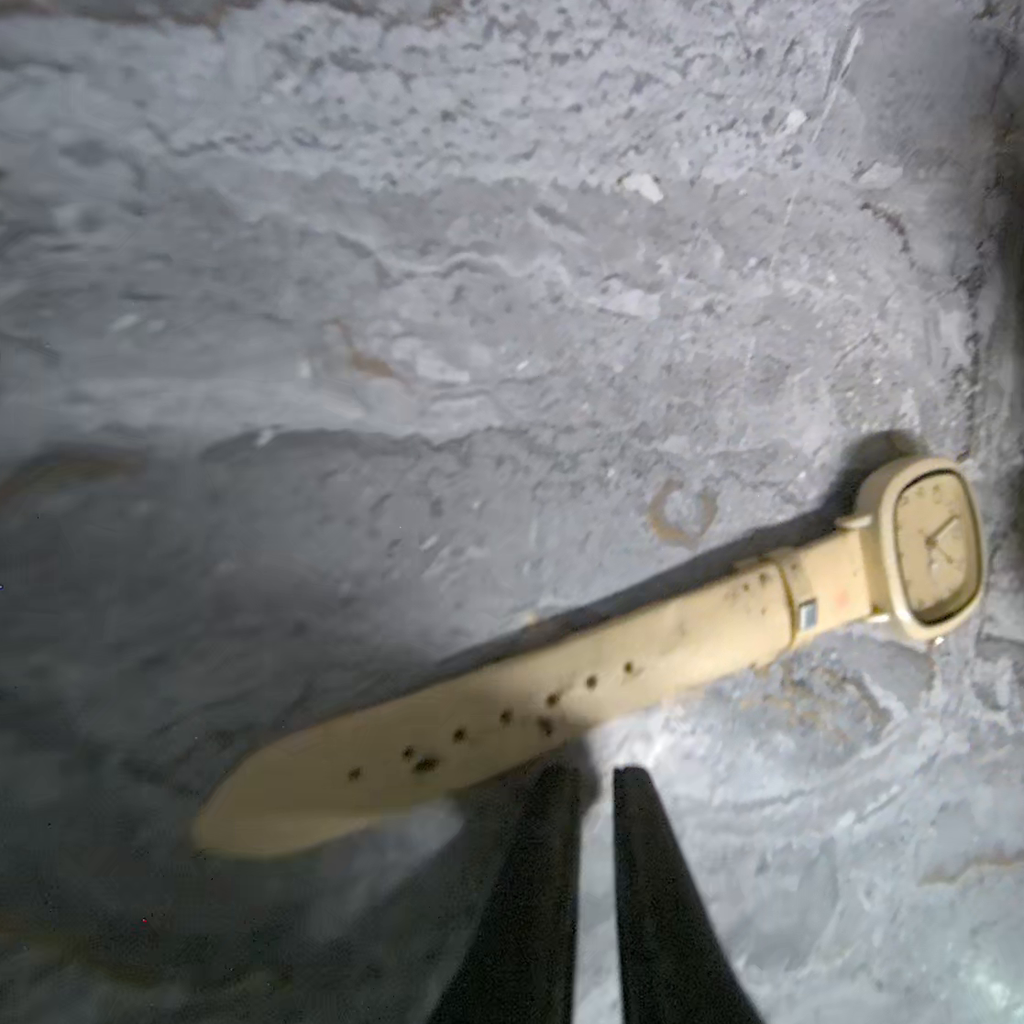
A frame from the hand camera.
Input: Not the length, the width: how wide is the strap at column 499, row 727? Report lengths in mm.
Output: 15 millimeters.
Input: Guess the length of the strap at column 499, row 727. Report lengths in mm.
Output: 115 millimeters.
